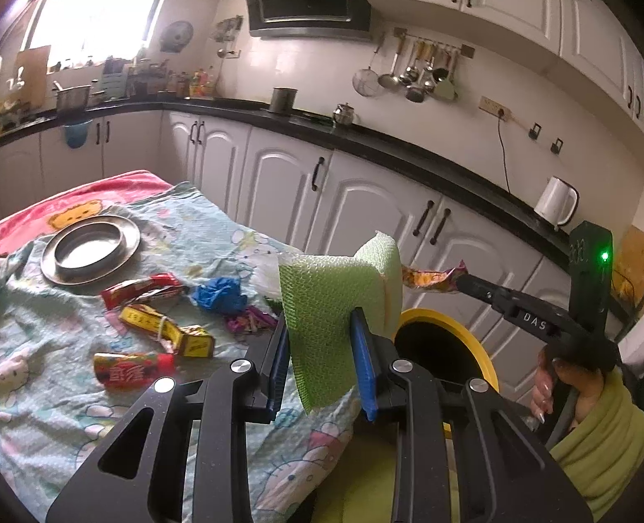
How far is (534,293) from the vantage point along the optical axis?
62.6 centimetres

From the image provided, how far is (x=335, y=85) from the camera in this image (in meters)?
1.196

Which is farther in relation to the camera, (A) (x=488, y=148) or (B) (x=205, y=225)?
(A) (x=488, y=148)

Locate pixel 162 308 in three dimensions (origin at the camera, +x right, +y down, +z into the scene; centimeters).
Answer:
(-19.9, 5.9, 27.0)

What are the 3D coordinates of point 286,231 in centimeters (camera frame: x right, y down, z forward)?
(-14.8, -12.4, 104.7)

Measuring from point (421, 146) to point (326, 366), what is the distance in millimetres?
1305

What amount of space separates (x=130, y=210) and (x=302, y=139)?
0.646 meters

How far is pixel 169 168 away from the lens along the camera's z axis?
132.5 cm

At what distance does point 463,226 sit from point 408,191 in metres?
0.206

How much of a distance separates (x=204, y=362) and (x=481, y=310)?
85.7cm

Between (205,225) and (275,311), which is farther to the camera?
(205,225)

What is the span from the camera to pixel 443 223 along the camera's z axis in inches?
28.05

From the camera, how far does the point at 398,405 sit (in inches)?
2.52

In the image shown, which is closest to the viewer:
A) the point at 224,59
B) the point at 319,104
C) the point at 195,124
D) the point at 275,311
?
the point at 275,311

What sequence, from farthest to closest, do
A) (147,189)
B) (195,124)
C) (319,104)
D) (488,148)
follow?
(319,104) → (195,124) → (488,148) → (147,189)

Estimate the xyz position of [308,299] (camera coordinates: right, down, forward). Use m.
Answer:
(-0.006, 0.016, 0.110)

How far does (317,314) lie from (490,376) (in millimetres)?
479

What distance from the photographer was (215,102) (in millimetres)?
1045

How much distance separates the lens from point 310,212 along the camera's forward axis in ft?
3.125

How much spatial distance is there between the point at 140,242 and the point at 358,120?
1265 millimetres

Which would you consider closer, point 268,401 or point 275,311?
point 268,401

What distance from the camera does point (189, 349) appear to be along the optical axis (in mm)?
212

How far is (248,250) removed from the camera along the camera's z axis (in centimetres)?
42.4
